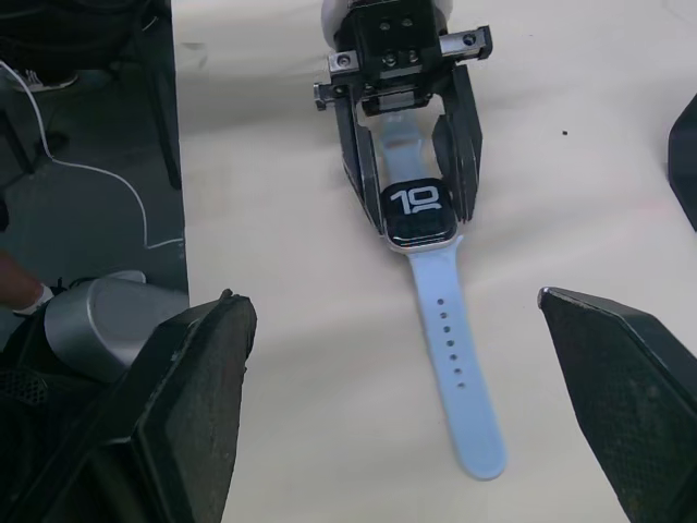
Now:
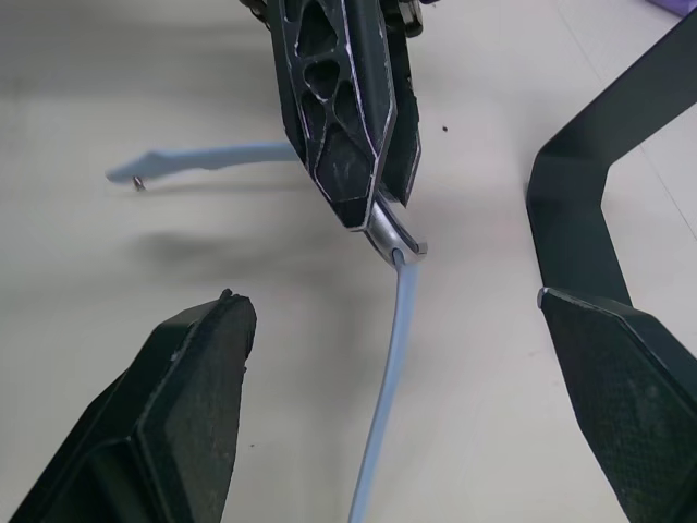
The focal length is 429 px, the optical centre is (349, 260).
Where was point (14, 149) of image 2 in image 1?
[225, 217]
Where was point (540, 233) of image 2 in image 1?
[694, 206]
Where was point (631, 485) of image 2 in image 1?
on the gripper
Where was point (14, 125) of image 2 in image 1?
[222, 201]
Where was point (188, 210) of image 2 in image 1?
[352, 239]
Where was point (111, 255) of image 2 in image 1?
[300, 280]
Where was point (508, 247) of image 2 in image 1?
[658, 226]
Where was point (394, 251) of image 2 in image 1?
moved
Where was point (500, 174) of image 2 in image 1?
[632, 160]
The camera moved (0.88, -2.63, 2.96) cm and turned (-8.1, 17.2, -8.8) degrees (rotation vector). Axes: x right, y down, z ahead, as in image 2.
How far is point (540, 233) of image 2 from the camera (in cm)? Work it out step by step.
Same point in image 1: (694, 206)
Lens distortion: small
Corrected for the turn = (694, 206) rotated by (8.1, -17.2, 8.8) degrees = (531, 194)
Parallax in y = 194 − 233 = -39 px
Pixels from centre = 194 − 260 = -66 px
Depth = (focal length × move down − pixels from centre × move ahead) / parallax = (429 × (-2.63) − (-66) × 2.96) / (-39) = (-1128.27 − (-195.36)) / (-39) = -932.91 / (-39) = 23.9 cm
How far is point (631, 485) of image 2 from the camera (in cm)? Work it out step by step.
Same point in image 1: it moves with the camera, so can't triangulate
Depth by eye ≈ 6.9 cm
